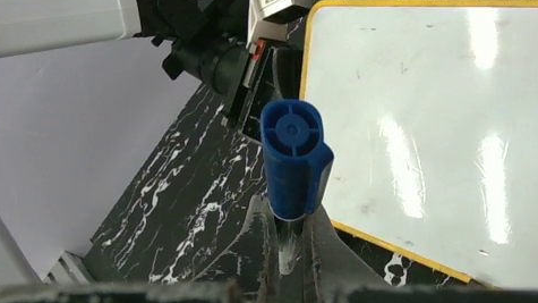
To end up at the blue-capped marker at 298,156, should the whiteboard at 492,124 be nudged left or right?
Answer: left
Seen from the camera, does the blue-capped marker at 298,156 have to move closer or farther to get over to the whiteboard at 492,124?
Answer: farther
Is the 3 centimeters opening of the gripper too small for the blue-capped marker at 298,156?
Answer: nope
